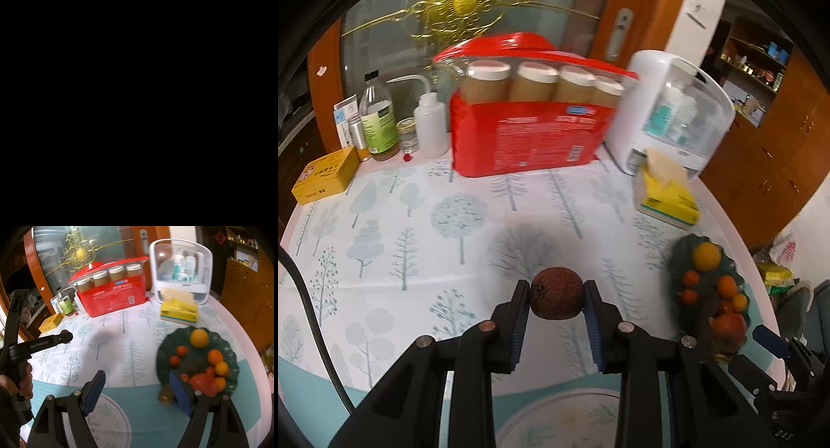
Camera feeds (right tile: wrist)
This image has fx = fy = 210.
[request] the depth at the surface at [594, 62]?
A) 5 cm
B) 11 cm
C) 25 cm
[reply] C) 25 cm
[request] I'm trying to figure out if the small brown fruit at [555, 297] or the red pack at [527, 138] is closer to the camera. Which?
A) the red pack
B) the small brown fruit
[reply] B) the small brown fruit
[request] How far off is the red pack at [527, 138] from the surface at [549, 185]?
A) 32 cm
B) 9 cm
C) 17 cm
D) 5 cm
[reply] B) 9 cm
